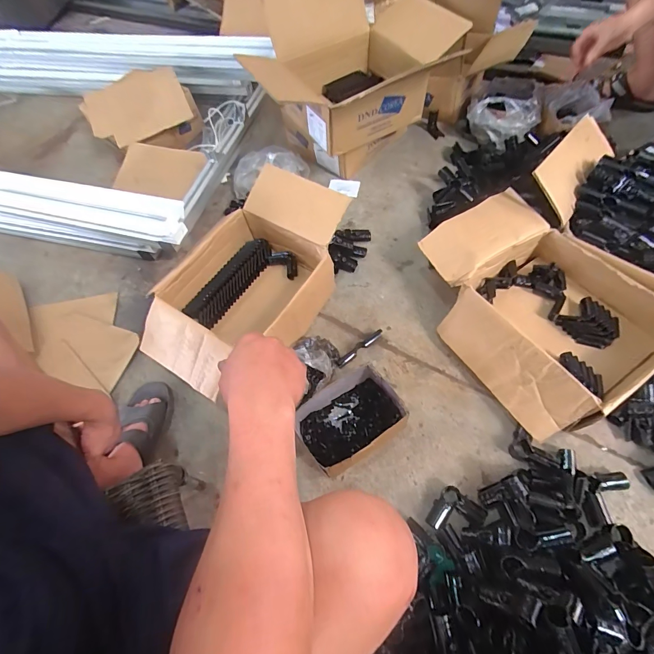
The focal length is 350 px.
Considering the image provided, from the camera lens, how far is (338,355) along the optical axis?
2.693ft

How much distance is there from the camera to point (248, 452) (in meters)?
0.293

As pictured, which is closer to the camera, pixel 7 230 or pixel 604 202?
pixel 604 202

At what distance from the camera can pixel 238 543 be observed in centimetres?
25.4

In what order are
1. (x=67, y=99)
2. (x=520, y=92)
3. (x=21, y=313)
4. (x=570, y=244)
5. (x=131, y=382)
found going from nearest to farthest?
1. (x=570, y=244)
2. (x=131, y=382)
3. (x=21, y=313)
4. (x=520, y=92)
5. (x=67, y=99)

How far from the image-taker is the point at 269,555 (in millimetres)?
252

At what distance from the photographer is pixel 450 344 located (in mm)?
777

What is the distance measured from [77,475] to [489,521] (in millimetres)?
685

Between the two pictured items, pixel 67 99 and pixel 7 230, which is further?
pixel 67 99

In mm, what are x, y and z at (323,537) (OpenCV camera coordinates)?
(-3, 174, 290)

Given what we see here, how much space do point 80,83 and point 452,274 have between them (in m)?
2.134

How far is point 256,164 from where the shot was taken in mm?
1155

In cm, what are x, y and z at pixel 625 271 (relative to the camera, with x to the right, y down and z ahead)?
(61.8, -11.6, 72.7)

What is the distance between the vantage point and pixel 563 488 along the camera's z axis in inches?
24.44

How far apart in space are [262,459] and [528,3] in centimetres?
206.7

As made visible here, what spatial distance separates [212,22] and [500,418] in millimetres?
2447

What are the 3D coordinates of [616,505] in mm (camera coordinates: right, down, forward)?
(523, 323, 634)

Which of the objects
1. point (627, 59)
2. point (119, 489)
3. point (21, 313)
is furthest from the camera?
point (627, 59)

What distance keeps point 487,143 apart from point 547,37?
73.5cm

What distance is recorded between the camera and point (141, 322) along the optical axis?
3.092ft

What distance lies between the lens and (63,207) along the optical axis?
0.987 metres

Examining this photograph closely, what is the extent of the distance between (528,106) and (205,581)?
1340mm

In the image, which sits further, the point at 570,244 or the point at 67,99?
the point at 67,99
